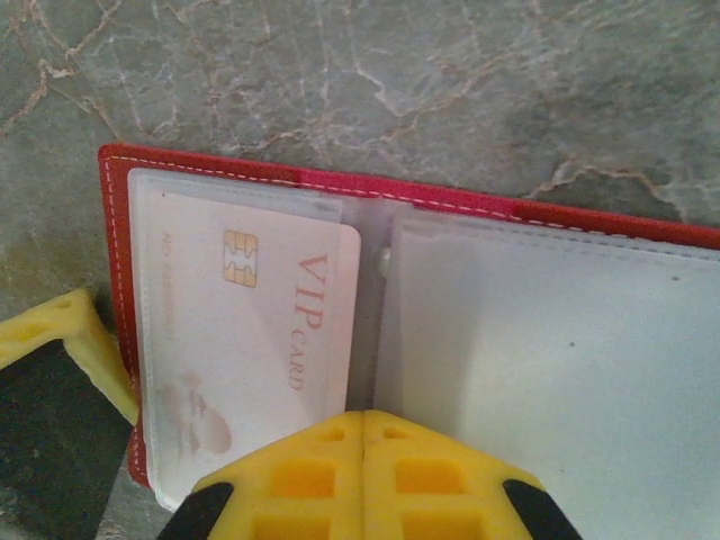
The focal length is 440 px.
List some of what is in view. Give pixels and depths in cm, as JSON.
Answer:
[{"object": "card holder", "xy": [540, 360], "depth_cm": 7.9}]

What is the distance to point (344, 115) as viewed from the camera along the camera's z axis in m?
0.09

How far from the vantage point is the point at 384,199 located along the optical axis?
85 millimetres

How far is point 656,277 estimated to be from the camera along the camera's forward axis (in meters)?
0.07

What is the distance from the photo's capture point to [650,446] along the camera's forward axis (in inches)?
2.95

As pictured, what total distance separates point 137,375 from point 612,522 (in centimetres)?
12.1

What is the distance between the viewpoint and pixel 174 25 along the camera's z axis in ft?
0.32

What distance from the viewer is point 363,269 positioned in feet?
0.29

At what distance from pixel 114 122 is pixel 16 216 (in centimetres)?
6.0

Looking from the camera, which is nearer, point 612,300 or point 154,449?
point 612,300

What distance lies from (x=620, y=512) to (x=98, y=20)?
6.19 inches

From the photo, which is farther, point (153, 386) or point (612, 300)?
point (153, 386)

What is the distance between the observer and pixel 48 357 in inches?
3.78

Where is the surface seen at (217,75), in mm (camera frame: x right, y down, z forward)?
(-32, -42, 97)

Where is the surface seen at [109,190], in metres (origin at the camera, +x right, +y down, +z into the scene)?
(-0.067, -0.020, 0.115)

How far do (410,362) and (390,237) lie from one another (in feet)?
0.09

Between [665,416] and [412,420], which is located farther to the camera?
[412,420]

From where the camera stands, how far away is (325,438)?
0.257 ft
